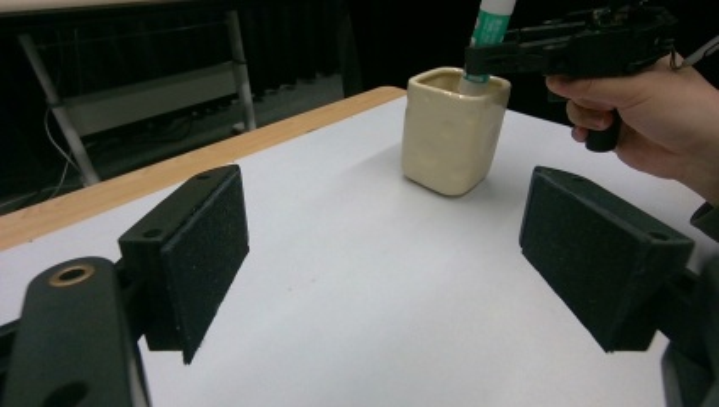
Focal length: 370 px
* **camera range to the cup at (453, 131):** 336 millimeters
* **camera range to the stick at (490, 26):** 299 millimeters
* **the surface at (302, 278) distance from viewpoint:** 291 millimeters
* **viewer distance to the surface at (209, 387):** 219 millimeters
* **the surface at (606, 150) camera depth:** 324 millimeters
